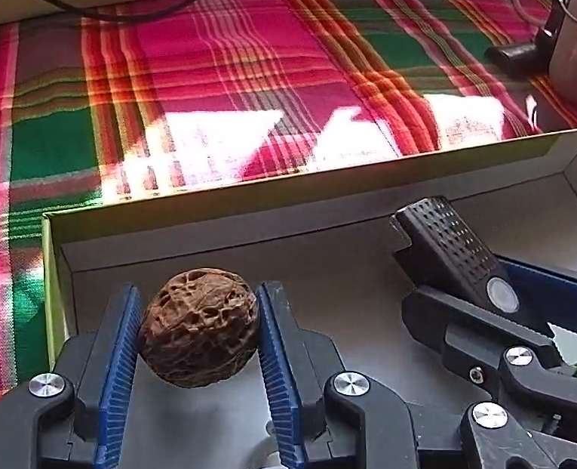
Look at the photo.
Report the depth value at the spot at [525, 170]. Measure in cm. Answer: In camera coordinates, the spot at [525, 170] has a depth of 19.2 cm.
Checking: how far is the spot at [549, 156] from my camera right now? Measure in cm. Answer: The camera is separated from the spot at [549, 156] by 19.2 cm.
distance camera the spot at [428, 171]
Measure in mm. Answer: In camera coordinates, the spot at [428, 171] has a depth of 159 mm.
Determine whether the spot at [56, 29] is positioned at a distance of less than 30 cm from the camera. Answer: yes
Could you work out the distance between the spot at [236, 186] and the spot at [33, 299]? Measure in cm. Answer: The real-world distance between the spot at [236, 186] and the spot at [33, 299] is approximately 7.6 cm.
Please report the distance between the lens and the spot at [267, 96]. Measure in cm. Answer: The camera sees the spot at [267, 96] at a depth of 20.7 cm.
